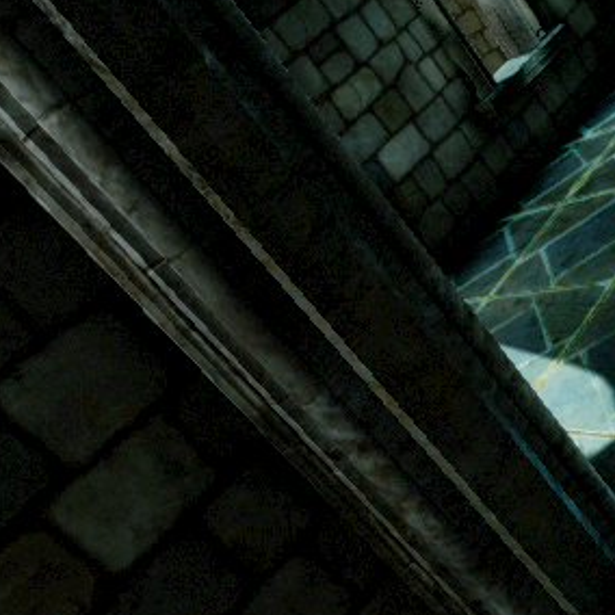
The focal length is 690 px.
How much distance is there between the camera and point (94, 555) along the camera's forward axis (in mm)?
2164

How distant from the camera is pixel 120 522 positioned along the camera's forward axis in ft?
7.23

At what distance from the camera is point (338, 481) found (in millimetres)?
2058

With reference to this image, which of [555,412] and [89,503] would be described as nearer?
[89,503]

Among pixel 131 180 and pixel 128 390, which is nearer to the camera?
pixel 131 180

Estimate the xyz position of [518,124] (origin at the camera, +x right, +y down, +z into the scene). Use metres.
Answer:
(2.22, -1.91, 7.02)

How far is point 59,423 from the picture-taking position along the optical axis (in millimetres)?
2154

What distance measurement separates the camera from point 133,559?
87.0 inches

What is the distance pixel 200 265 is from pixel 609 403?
2563 millimetres

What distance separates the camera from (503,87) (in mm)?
6675

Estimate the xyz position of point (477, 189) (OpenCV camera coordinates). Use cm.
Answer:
(170, -118, 672)

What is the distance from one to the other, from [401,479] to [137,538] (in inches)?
34.5

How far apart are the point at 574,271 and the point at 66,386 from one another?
3.73 meters

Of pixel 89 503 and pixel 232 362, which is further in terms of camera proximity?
pixel 89 503

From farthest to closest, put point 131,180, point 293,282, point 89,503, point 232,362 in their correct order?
1. point 89,503
2. point 232,362
3. point 293,282
4. point 131,180

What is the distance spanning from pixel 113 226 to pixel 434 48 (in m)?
5.65

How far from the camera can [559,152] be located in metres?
6.98

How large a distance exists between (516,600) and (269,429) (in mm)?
916

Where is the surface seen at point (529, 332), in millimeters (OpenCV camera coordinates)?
(1507, 164, 4550)

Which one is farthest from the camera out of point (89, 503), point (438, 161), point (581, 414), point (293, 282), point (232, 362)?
point (438, 161)

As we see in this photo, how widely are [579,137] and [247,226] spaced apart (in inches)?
244

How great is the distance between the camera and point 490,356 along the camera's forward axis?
2073mm

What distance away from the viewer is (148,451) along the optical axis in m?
2.25
